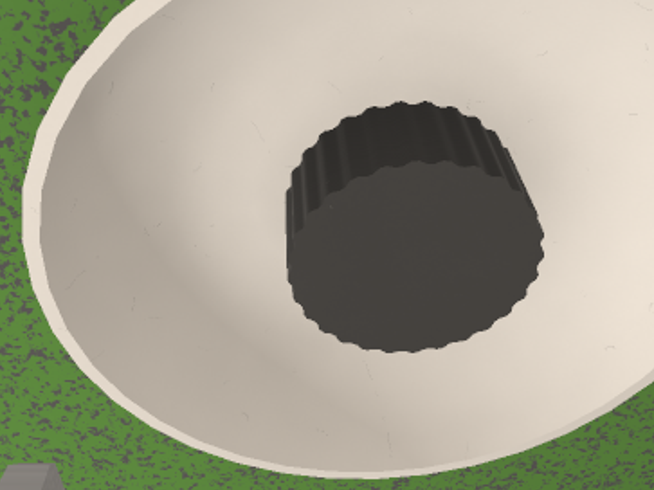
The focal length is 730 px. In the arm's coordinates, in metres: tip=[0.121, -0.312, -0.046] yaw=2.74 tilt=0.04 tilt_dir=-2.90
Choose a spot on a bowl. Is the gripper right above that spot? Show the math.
Bowl: at (348, 35)
Going straight down, the gripper lands at: (347, 321)
Error right in the image ≈ -0.001 m
Error up in the image ≈ 0.054 m
Image right, in the arm's axes = (cos(yaw), sin(yaw)) = (cos(2.74), sin(2.74)) = (-0.920, 0.391)
Image up, in the arm's axes = (-sin(yaw), cos(yaw)) = (-0.391, -0.920)
Move = error right × image right + error up × image up = -0.001 × (-0.920, 0.391) + 0.054 × (-0.391, -0.920) = (-0.020, -0.050) m
New position = tip + move = (0.121, -0.312) + (-0.020, -0.050) = (0.101, -0.362) m
Length of the move = √((-0.020)² + (-0.050)²) = 0.054 m
Lined up (within 0.02 m)? 0.054 ≥ 0.02, so no
